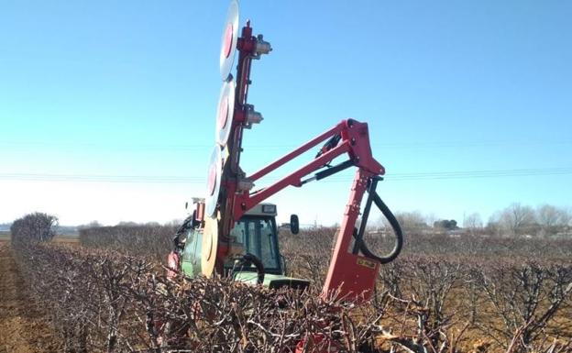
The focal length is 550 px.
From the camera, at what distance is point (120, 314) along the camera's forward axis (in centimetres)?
576

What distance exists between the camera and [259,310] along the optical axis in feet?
11.8

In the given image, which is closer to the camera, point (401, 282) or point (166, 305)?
point (166, 305)

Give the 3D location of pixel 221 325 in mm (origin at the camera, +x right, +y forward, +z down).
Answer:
(-407, 3453, 936)

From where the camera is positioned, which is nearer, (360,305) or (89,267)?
(360,305)

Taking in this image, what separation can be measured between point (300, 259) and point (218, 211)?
348 inches

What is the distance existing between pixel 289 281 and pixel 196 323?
1.96 metres

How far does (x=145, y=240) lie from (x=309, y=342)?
24.2 meters

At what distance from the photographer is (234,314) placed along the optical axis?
3.51 m

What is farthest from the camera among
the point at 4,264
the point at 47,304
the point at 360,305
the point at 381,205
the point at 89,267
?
the point at 4,264

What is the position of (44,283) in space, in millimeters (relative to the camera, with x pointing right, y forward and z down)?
(-4881, 11070, 2167)

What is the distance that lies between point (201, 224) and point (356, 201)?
279 cm

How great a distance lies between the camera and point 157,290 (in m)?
3.98

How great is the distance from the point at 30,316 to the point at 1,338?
7.23 feet

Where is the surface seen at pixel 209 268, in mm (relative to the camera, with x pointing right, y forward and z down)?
(-790, 5652, 946)

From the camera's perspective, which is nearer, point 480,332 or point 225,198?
point 225,198

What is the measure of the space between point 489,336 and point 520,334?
7112 mm

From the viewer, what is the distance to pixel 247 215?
285 inches

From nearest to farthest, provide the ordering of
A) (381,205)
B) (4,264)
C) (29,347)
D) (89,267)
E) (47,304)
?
(381,205) < (89,267) < (29,347) < (47,304) < (4,264)

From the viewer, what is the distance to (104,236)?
34094 mm

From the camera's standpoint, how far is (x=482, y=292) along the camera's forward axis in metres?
11.6

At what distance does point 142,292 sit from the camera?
13.2 feet

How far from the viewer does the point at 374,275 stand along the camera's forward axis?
5.40 meters
